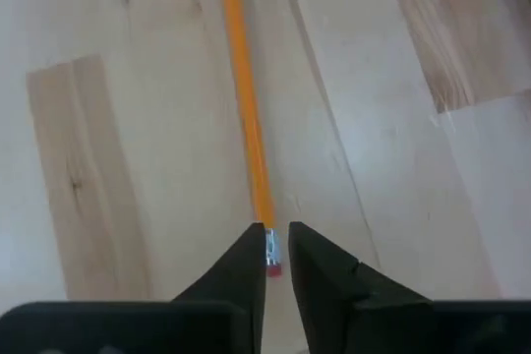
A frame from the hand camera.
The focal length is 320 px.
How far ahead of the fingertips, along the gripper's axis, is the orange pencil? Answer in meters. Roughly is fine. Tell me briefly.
0.03 metres ahead.
